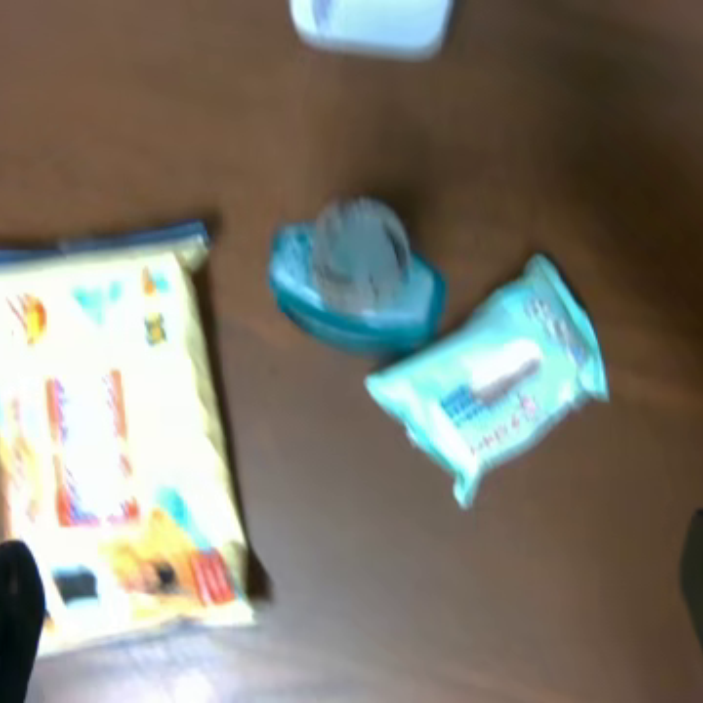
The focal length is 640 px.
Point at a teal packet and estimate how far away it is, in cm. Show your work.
Pixel: (479, 391)
Edge pixels: (414, 444), (584, 313)
Apparent size = sqrt((584 - 414)^2 + (444 - 313)^2) = 215 px
True size: about 11.9 cm
Distance = focal length * true size / apparent size = 640 * 11.9 / 215 = 35.4 cm
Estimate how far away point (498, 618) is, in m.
0.357
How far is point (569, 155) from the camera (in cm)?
38.3
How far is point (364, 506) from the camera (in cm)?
36.0
